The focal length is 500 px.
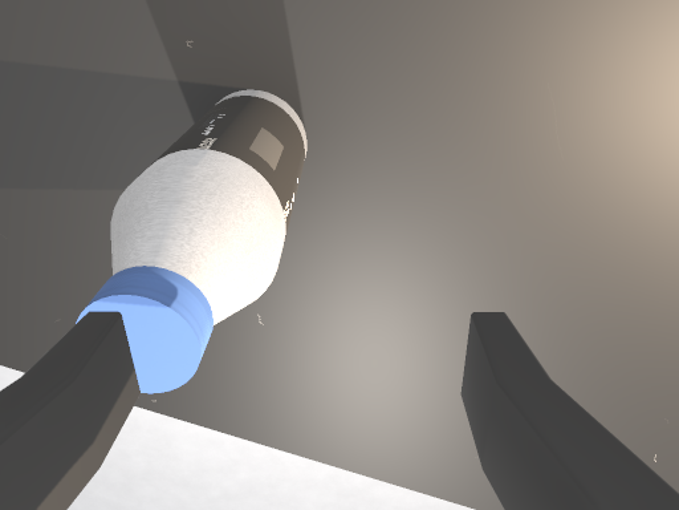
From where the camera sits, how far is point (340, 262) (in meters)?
0.30

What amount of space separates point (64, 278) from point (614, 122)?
330 mm

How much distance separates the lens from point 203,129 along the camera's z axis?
0.19 m

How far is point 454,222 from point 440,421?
0.526ft

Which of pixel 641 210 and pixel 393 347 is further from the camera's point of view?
pixel 393 347

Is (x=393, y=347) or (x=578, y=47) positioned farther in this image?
(x=393, y=347)

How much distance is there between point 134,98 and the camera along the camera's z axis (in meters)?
0.26

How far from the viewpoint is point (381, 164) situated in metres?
0.27

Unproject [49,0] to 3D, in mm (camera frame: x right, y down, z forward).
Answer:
(-138, -121, 238)

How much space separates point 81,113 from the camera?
0.865ft

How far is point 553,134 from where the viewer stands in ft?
0.87

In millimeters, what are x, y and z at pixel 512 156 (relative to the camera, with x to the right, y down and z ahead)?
(93, -53, 270)

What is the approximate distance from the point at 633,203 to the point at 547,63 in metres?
0.10

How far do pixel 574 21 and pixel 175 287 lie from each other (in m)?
0.23

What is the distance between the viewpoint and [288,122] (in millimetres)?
238

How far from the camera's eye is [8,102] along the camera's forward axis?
262 millimetres
